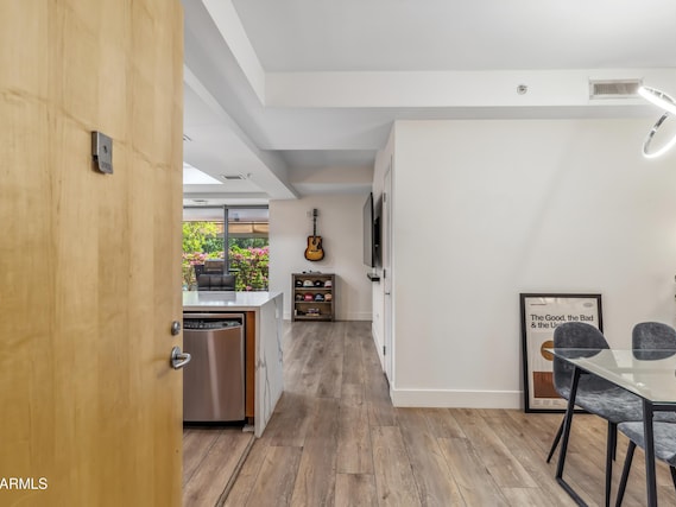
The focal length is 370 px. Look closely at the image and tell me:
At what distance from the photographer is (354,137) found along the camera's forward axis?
3.55m

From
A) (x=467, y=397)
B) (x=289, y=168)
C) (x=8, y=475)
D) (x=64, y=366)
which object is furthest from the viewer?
(x=289, y=168)

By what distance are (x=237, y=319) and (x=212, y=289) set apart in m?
2.10

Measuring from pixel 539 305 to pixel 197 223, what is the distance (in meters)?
6.82

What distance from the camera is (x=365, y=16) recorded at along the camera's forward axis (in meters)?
2.17

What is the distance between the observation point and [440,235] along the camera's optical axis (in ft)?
9.99

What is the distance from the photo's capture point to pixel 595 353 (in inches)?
82.2

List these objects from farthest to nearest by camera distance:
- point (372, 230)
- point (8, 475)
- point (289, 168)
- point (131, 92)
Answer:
point (289, 168), point (372, 230), point (131, 92), point (8, 475)

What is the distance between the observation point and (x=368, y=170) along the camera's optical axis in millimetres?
5819

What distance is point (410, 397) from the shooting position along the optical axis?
301 cm

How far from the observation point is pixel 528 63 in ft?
8.79

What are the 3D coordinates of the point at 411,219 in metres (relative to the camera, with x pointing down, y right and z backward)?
(-0.29, 0.61, -3.05)

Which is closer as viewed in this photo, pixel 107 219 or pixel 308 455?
pixel 107 219

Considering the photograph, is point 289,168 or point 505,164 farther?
point 289,168

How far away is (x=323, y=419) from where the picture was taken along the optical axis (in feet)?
9.04

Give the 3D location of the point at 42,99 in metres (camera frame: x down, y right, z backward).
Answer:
(-0.30, -0.58, -0.73)

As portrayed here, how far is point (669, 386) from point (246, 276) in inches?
276

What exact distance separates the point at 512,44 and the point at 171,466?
9.79 feet

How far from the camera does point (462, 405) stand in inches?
118

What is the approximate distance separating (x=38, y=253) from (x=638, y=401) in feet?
8.92

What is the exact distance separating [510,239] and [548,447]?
1.53 m

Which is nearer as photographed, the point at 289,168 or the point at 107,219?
the point at 107,219

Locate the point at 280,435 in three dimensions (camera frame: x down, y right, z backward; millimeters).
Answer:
(1253, -391, -2538)
